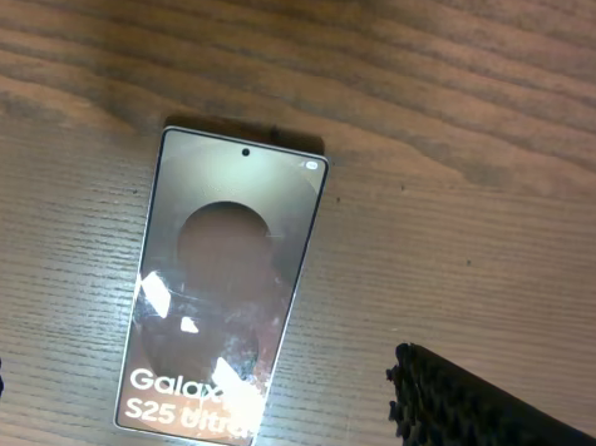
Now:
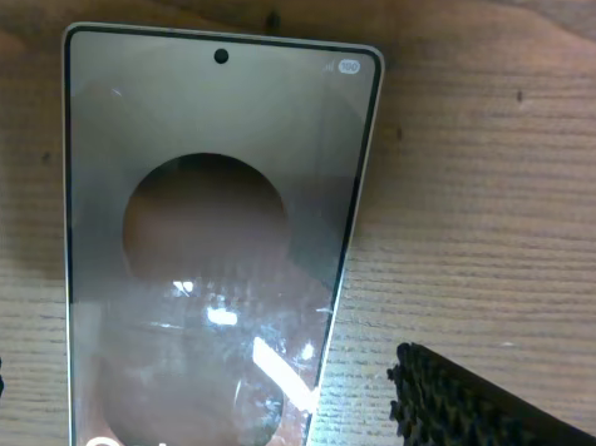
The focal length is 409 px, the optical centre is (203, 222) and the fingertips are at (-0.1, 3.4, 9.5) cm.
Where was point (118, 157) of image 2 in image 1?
[182, 198]
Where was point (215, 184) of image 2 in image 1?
[234, 218]
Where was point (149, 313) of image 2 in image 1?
[186, 291]
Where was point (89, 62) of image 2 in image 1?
[174, 147]
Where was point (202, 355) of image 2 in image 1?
[214, 319]
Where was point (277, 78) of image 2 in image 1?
[274, 167]
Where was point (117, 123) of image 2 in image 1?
[184, 180]
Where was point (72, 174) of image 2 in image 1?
[153, 205]
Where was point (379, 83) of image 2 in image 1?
[327, 175]
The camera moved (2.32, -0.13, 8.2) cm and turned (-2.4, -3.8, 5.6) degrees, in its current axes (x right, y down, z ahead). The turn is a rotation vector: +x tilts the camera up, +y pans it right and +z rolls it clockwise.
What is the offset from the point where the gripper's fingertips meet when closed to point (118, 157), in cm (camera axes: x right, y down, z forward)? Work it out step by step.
Same point in image 1: (182, 198)
Lens distortion: small
Corrected for the turn = (182, 198) rotated by (2.4, 3.8, -5.6) degrees = (206, 182)
Shift in x = 206 - 118 = 88 px
Pixels from centre = 206 - 203 = 3 px
Depth = (focal length * move right - pixels from centre * move ahead) / shift = (409 * 2.32 - 3 * 8.2) / 88 = (948.88 - 24.6) / 88 = 924.28 / 88 = 10.5 cm
Right of the camera = (x - centre x) * depth / focal length = (118 - 203) * 10.5 / 409 = -2.2 cm
Down from the camera = (y - centre y) * depth / focal length = (157 - 222) * 10.5 / 409 = -1.7 cm
Offset = (right, down, depth) - fingertips = (-2.2, -1.7, 10.5) - (-0.1, 3.4, 9.5) = (-2.1, -5.1, 1.0) cm
Between the fingers? no
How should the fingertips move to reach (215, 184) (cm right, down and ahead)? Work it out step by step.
Same point in image 1: (234, 218)
Lens distortion: small
Corrected for the turn = (234, 218) rotated by (2.4, 3.8, -5.6) degrees = (260, 196)
Shift in x = 260 - 215 = 45 px
Pixels from centre = 260 - 203 = 57 px
Depth = (focal length * move right - pixels from centre * move ahead) / shift = (409 * 2.32 - 57 * 8.2) / 45 = (948.88 - 467.4) / 45 = 481.48 / 45 = 10.7 cm
Right of the camera = (x - centre x) * depth / focal length = (215 - 203) * 10.7 / 409 = 0.3 cm
Down from the camera = (y - centre y) * depth / focal length = (184 - 222) * 10.7 / 409 = -1.0 cm
Offset = (right, down, depth) - fingertips = (0.3, -1.0, 10.7) - (-0.1, 3.4, 9.5) = (0.4, -4.4, 1.2) cm
Between the fingers? no
